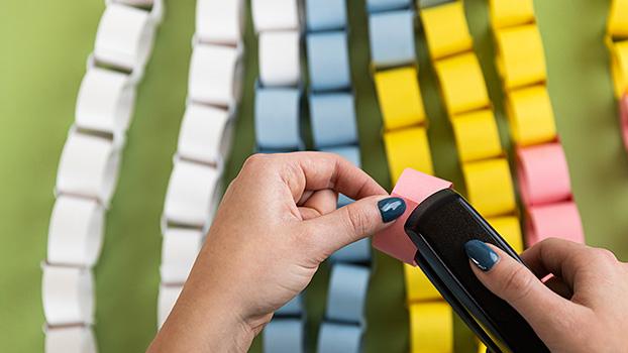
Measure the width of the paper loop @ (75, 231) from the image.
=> 1.6 inches
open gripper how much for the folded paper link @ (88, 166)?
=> 1.8 inches
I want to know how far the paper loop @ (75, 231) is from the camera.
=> 29.8 inches
